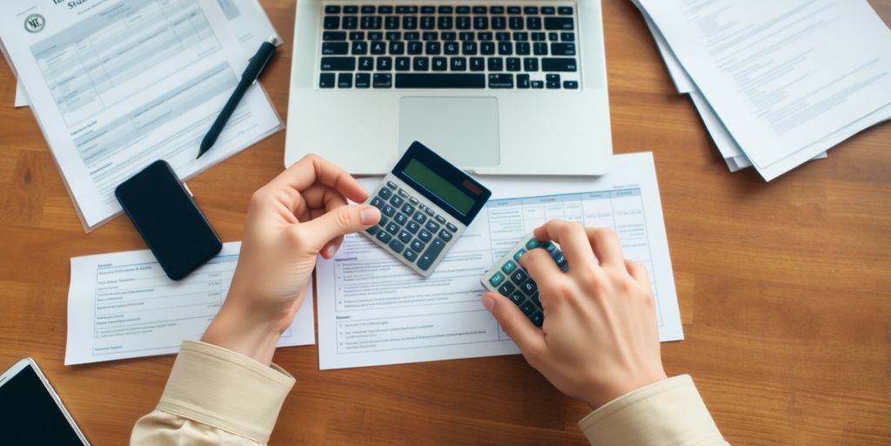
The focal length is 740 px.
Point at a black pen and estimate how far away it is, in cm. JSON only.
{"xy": [238, 93], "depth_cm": 74.9}
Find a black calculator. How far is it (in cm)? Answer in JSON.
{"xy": [424, 209], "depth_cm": 71.6}
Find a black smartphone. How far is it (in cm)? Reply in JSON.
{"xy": [169, 219], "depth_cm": 72.5}
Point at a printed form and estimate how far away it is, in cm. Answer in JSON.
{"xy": [452, 292], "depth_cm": 70.7}
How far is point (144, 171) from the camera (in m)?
0.73
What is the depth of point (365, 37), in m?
0.74
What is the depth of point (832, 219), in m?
0.73
